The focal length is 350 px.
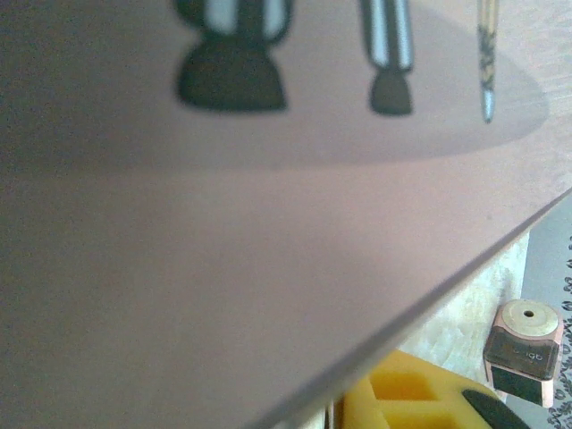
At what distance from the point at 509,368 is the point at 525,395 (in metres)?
0.035

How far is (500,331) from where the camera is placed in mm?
361

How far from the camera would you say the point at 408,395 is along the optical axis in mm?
61

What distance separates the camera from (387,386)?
0.064 metres

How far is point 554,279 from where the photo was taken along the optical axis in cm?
50.2

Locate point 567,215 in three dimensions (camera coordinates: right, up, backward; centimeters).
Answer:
(42.3, 0.2, -51.0)

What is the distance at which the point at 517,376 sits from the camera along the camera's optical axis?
1.096ft

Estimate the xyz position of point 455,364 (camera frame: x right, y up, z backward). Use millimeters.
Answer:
(150, -125, -298)

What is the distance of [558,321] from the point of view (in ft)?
1.144

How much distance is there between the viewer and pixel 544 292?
0.505m

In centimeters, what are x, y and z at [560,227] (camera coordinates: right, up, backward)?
(41.4, -1.5, -51.2)

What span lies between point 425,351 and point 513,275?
0.249 m

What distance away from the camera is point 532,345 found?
13.35 inches

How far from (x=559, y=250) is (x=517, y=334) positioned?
0.781 feet

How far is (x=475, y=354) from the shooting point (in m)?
0.337
